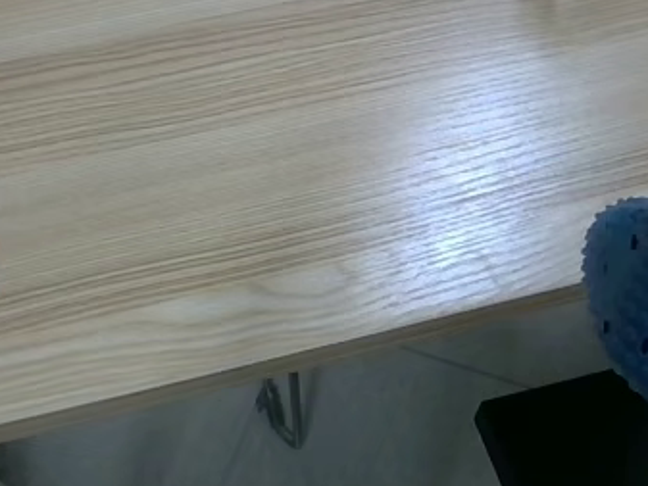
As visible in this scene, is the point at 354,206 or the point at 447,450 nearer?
the point at 354,206

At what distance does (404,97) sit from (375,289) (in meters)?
0.109

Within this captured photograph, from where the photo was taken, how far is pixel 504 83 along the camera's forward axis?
37.7cm

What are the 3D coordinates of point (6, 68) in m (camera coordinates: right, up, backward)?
(-0.170, 0.094, -0.382)

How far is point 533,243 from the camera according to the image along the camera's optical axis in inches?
12.89

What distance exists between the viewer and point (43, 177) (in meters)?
0.343

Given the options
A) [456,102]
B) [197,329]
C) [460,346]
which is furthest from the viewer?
[460,346]

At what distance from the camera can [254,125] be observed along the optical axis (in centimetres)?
36.2

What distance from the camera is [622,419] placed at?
1.769ft

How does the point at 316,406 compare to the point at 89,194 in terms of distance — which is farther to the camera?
the point at 316,406

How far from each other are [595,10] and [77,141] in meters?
0.275

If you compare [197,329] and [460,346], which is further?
[460,346]

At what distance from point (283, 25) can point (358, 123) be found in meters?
0.080

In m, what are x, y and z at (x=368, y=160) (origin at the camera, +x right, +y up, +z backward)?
(0.019, 0.038, -0.350)

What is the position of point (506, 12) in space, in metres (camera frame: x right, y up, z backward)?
(0.095, 0.122, -0.405)

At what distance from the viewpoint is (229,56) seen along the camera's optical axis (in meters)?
0.387

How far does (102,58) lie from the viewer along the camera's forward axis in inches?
15.20

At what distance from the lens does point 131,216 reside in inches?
13.08

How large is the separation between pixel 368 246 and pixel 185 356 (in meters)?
0.090

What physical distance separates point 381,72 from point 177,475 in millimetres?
844

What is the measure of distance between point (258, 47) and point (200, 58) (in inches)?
1.22

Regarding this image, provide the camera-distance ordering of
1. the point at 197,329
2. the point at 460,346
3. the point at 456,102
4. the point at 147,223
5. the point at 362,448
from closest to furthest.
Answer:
the point at 197,329 < the point at 147,223 < the point at 456,102 < the point at 362,448 < the point at 460,346

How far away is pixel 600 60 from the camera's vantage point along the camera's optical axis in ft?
1.268
